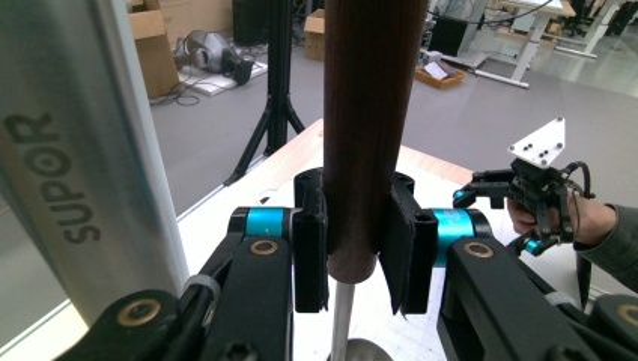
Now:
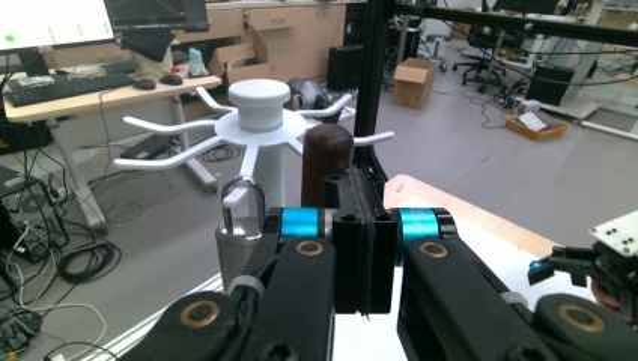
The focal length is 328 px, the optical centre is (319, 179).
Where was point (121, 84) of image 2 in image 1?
out of view
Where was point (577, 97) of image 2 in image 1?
[469, 48]
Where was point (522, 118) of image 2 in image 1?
[427, 68]
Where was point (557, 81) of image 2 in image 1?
[454, 33]
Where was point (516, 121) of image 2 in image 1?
[422, 71]
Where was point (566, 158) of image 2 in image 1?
[465, 104]
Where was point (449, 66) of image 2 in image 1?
hidden
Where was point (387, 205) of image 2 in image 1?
[311, 150]
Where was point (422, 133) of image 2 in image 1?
hidden
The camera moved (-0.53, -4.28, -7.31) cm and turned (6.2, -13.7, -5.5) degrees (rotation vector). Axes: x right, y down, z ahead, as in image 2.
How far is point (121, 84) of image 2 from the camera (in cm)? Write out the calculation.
In image 1: out of view, so can't triangulate
Depth by eye: about 140.6 cm
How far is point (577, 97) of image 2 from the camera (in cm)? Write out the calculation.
In image 1: (469, 48)
Lens distortion: small
Corrected for the turn = (469, 48) rotated by (-6.2, 13.7, 5.5) degrees = (582, 91)
Disparity in y = 91 - 97 = -6 px, too small to triangulate
Depth by eye: about 340.0 cm
